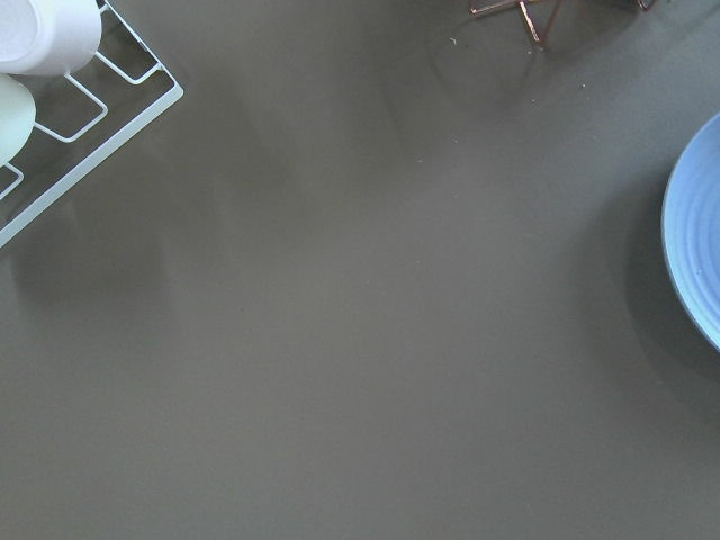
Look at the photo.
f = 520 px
What's the camera depth reading for point (335, 389)? -> 15.0 inches.
Estimate how far from the lens point (268, 459) is. -> 14.8 inches.
How much is the distance from point (316, 330) to point (347, 156)? -> 5.4 inches.
Let me know the depth of point (178, 172). -> 16.5 inches.
How far from the camera would you say point (456, 261) is? -> 15.3 inches.
Camera distance of point (347, 156)? -> 16.2 inches.
